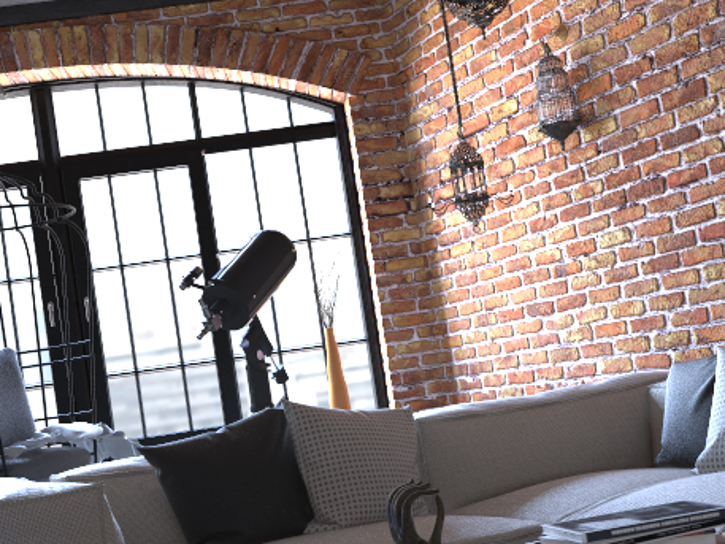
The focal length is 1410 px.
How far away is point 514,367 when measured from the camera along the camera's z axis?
593 cm

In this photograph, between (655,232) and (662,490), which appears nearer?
(662,490)

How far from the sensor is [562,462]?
428cm

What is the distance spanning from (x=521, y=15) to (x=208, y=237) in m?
2.01

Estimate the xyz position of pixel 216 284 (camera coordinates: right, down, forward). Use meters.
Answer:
(-0.58, 0.05, 5.56)

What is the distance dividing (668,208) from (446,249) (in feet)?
5.56

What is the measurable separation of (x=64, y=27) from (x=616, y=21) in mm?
2756

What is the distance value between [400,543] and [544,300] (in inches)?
146

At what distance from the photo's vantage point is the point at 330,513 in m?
3.74

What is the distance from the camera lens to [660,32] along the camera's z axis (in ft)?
15.6

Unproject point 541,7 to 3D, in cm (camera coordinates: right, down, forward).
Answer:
(69, -102, 544)

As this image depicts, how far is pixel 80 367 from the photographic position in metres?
6.66

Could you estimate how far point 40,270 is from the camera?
6701mm

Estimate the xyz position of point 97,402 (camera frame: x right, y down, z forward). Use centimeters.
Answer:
(-126, 62, 667)

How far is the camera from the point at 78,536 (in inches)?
119

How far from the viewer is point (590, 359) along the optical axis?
539 centimetres

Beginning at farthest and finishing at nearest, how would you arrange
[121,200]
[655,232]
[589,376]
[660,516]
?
[121,200], [589,376], [655,232], [660,516]

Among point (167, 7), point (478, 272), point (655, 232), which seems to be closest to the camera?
point (655, 232)

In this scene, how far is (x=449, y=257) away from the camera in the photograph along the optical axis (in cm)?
637

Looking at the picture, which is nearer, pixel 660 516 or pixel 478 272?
pixel 660 516

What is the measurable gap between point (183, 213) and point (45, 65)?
125 feet

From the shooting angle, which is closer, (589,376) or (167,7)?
(589,376)

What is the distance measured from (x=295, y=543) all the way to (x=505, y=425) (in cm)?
97
